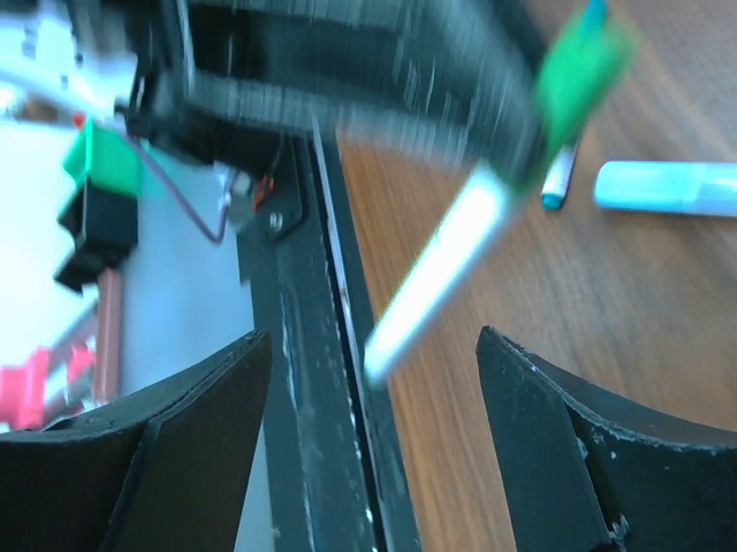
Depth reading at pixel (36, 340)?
I'd say 0.926 metres.
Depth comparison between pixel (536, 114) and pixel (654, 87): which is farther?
My answer is pixel (654, 87).
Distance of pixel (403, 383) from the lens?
The depth is 0.317 metres.
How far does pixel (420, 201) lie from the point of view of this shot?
Roughly 0.336 metres.
